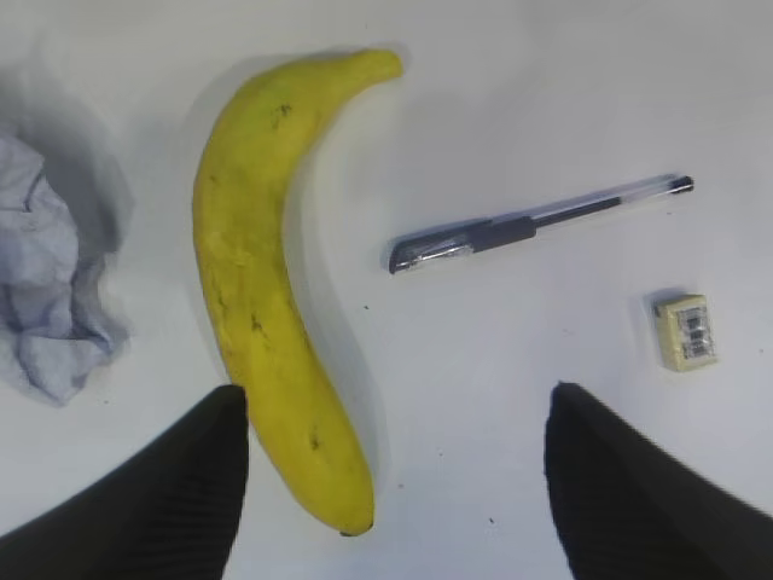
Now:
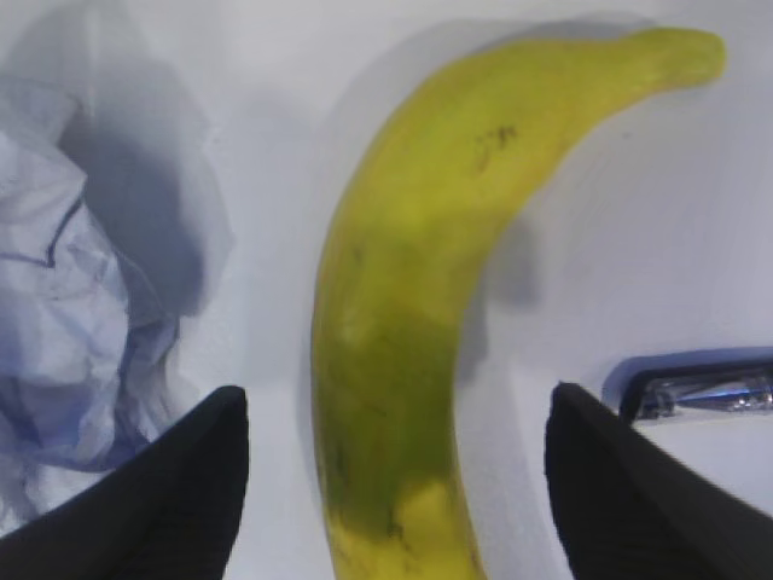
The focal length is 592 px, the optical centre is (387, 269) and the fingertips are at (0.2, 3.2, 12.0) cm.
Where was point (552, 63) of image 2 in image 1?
[306, 72]
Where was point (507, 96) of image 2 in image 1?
[284, 89]
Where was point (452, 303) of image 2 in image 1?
[273, 203]
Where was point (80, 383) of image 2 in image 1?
[49, 286]
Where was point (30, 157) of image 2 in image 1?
[11, 148]
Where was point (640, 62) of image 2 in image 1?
[354, 68]
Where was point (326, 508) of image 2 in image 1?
[215, 329]
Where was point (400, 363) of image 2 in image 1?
[248, 236]
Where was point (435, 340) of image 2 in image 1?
[266, 223]
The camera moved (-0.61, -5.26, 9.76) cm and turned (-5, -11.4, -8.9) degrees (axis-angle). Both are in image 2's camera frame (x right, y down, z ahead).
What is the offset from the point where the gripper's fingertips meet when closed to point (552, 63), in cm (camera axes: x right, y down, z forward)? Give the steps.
In image 1: (306, 72)
Lens distortion: small
Corrected for the turn = (306, 72) rotated by (5, 11.4, 8.9) degrees = (460, 12)
Shift in x = 460 − 552 = -92 px
Pixels from centre = 460 − 387 = 73 px
Depth = (focal length × move right − pixels from centre × move ahead) / shift = (592 × (-0.61) − 73 × 9.76) / (-92) = (-361.12 − 712.48) / (-92) = -1073.6 / (-92) = 11.7 cm
Right of the camera = (x − centre x) × depth / focal length = (552 − 387) × 11.7 / 592 = 3.3 cm
Down from the camera = (y − centre y) × depth / focal length = (63 − 269) × 11.7 / 592 = -4.1 cm
Offset = (right, down, depth) − fingertips = (3.3, -4.1, 11.7) − (0.2, 3.2, 12.0) = (3.1, -7.3, -0.3) cm
Between the fingers? no
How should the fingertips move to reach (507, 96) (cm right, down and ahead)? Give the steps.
In image 1: (284, 89)
Lens distortion: small
Corrected for the turn = (284, 89) rotated by (5, 11.4, 8.9) degrees = (435, 28)
Shift in x = 435 − 507 = -72 px
Pixels from centre = 435 − 387 = 48 px
Depth = (focal length × move right − pixels from centre × move ahead) / shift = (592 × (-0.61) − 48 × 9.76) / (-72) = (-361.12 − 468.48) / (-72) = -829.6 / (-72) = 11.5 cm
Right of the camera = (x − centre x) × depth / focal length = (507 − 387) × 11.5 / 592 = 2.3 cm
Down from the camera = (y − centre y) × depth / focal length = (96 − 269) × 11.5 / 592 = -3.4 cm
Offset = (right, down, depth) − fingertips = (2.3, -3.4, 11.5) − (0.2, 3.2, 12.0) = (2.1, -6.6, -0.5) cm
Between the fingers? no
